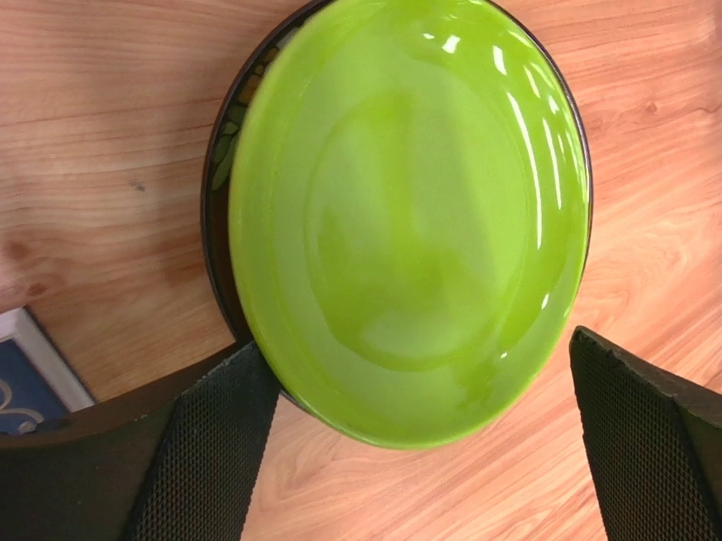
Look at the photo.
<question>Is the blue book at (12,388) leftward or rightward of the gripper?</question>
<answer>left</answer>
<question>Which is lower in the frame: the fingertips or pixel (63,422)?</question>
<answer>pixel (63,422)</answer>
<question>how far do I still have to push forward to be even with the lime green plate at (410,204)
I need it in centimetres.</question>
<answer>roughly 2.3 centimetres</answer>
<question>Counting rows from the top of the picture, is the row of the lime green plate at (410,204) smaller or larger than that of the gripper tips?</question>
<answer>smaller</answer>
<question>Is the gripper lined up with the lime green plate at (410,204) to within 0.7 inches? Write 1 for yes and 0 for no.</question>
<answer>0</answer>
